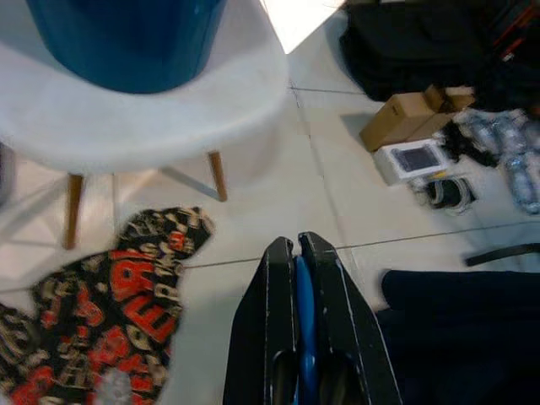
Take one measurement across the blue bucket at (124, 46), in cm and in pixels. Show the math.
True size ≈ 20.1 cm
Endpoints: (46, 46), (211, 46)
Size in pixels = 211 − 46 = 165 px
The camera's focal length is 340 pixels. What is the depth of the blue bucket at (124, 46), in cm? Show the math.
Depth = focal length × true size ÷ size in pixels = 340 × 20.1 ÷ 165 = 41.4 cm
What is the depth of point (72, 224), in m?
0.661
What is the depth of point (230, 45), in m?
0.550
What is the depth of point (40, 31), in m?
0.415
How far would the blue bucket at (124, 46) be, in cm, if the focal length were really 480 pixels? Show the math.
Depth = focal length × true size ÷ size in pixels = 480 × 20.1 ÷ 165 = 58.5 cm
